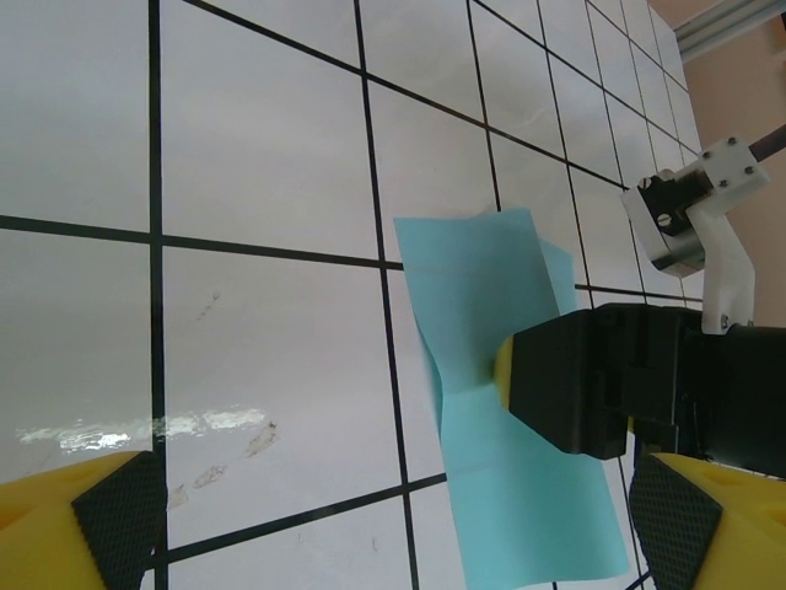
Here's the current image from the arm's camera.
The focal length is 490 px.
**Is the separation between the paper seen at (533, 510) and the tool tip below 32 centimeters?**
Yep.

